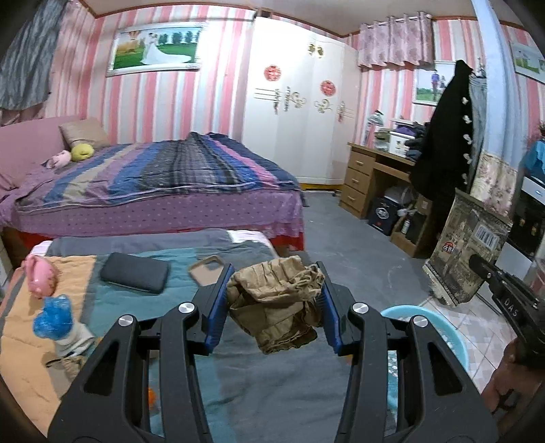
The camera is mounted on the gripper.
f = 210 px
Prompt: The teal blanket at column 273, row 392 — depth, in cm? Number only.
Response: 20.0

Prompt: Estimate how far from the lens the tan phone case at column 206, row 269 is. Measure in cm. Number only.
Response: 40.6

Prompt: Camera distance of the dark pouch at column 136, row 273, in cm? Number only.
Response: 34.1

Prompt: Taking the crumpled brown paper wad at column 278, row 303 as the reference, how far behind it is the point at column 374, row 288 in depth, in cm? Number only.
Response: 101.3

